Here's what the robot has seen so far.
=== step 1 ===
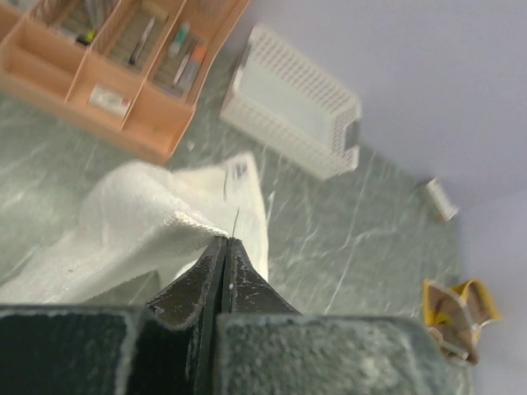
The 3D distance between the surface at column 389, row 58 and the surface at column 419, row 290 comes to 52cm.
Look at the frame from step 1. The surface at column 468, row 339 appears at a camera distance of 77cm.
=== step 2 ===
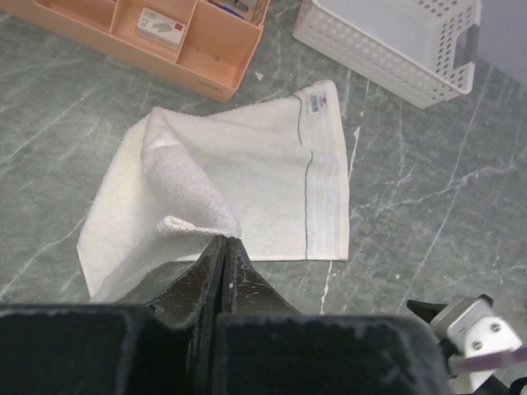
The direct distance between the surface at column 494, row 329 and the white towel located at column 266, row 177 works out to 30cm.
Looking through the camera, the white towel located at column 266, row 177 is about 49cm away.
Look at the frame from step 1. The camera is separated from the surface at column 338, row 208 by 78cm.
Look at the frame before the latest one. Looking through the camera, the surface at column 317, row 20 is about 69cm away.
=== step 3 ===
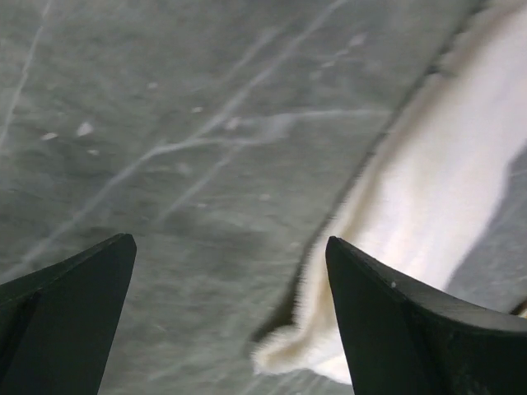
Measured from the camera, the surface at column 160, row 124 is 16cm away.
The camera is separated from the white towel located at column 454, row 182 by 26cm.
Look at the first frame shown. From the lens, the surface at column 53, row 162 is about 47cm away.
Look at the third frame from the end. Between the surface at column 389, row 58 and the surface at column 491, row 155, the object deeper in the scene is the surface at column 491, row 155.
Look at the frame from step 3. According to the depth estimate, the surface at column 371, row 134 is 23cm from the camera.
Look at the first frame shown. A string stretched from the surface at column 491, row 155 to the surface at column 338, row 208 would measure 43cm.
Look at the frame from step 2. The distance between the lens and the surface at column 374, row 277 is 53cm.
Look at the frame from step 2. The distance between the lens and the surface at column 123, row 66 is 44cm.
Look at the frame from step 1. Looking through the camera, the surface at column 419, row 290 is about 84cm away.
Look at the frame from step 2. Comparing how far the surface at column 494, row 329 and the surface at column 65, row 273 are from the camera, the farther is the surface at column 65, row 273.
